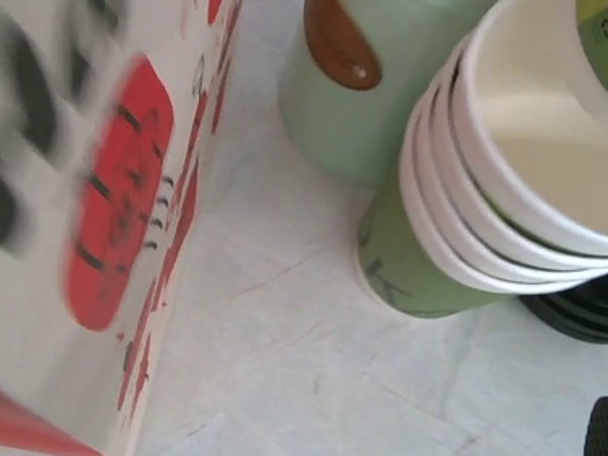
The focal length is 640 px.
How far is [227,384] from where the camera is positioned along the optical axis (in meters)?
0.288

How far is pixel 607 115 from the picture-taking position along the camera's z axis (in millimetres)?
166

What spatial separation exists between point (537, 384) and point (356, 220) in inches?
4.66

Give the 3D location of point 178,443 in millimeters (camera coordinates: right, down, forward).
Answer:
(-54, 93, 275)

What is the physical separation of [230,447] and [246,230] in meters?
0.101

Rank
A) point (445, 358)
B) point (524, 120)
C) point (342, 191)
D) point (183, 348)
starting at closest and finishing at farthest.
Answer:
point (524, 120) → point (183, 348) → point (445, 358) → point (342, 191)

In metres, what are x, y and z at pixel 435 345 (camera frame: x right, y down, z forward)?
(0.064, 0.057, 0.315)

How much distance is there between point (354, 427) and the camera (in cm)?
29.3

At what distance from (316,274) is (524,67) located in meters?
0.160

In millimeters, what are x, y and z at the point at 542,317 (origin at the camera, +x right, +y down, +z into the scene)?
(113, 42, 310)

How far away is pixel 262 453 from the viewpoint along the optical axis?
11.06 inches

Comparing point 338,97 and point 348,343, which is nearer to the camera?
point 338,97

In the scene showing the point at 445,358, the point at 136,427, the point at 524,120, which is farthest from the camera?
the point at 445,358

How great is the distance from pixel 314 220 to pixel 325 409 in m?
0.092

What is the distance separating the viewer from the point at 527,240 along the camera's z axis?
17.7 centimetres

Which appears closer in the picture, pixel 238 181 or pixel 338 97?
pixel 338 97

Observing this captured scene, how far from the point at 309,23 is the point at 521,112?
0.125 metres

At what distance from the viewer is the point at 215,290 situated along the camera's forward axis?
302 millimetres

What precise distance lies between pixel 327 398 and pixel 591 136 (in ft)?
0.558

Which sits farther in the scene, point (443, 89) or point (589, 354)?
point (589, 354)

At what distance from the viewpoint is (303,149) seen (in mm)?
335

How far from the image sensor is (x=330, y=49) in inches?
10.43

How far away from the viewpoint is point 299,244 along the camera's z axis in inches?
12.58
